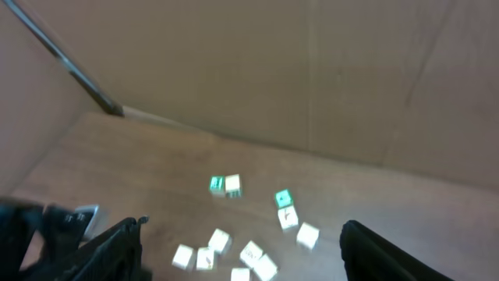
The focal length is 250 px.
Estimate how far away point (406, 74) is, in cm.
32.6
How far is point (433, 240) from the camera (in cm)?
41.0
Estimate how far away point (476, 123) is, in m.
0.35
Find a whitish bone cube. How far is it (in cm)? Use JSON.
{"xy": [221, 240], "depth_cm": 45.7}
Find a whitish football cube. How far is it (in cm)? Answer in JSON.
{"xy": [252, 253], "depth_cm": 43.3}
